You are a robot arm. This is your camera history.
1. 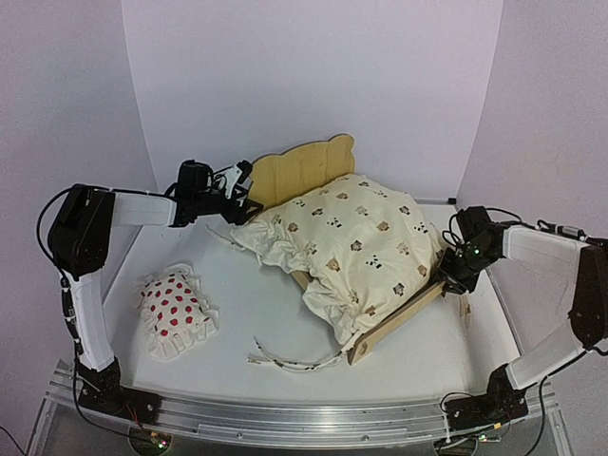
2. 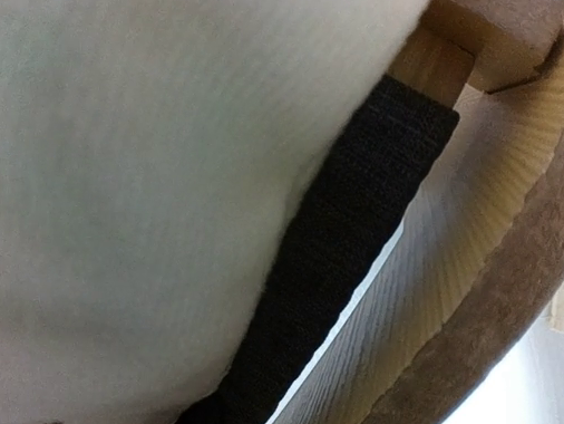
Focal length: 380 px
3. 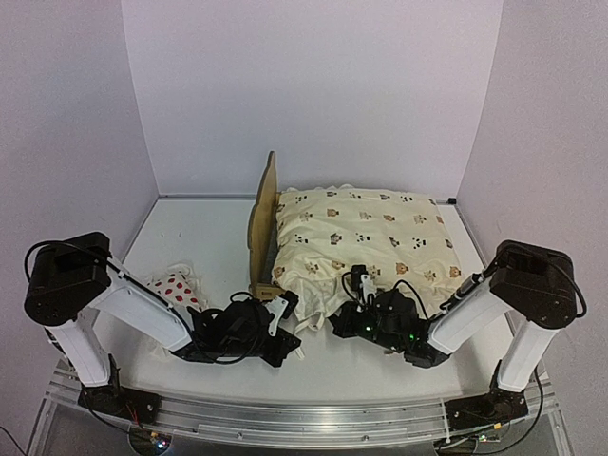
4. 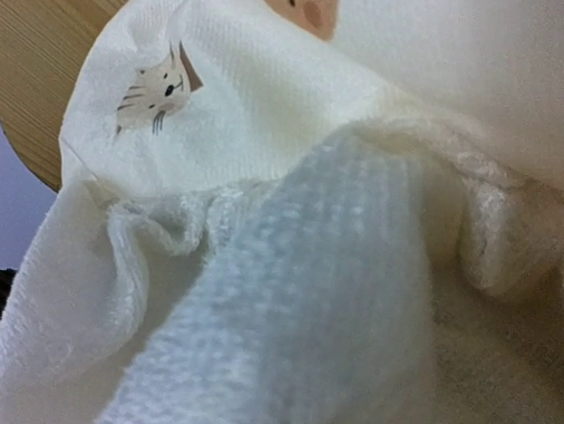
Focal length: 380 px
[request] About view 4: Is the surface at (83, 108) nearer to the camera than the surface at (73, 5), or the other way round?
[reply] The surface at (83, 108).
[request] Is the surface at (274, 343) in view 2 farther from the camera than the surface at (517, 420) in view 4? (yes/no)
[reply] Yes.
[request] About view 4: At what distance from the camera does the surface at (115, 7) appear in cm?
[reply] 18.2 cm.
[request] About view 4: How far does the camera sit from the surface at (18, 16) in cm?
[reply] 15.0 cm.
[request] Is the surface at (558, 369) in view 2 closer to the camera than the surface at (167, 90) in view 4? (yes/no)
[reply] No.
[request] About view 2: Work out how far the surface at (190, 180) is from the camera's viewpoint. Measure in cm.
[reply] 6.0 cm.
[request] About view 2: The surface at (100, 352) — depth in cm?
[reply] 6.4 cm.
